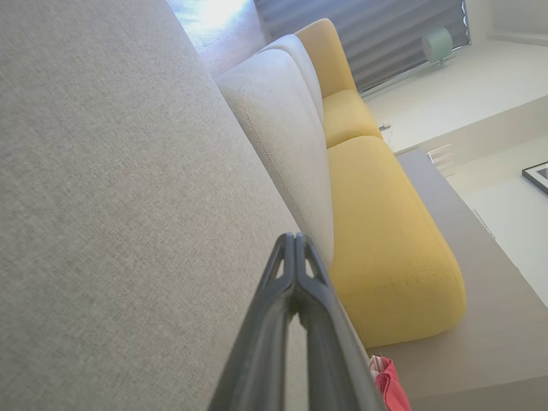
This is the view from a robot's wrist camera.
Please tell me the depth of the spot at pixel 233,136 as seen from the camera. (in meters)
0.374 m.
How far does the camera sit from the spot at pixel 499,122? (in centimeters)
171.7 cm.
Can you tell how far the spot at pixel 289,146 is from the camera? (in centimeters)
69.8 cm.
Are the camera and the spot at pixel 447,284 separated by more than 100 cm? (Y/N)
N.
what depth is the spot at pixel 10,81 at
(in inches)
5.7 in.
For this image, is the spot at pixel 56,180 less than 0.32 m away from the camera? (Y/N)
Y.
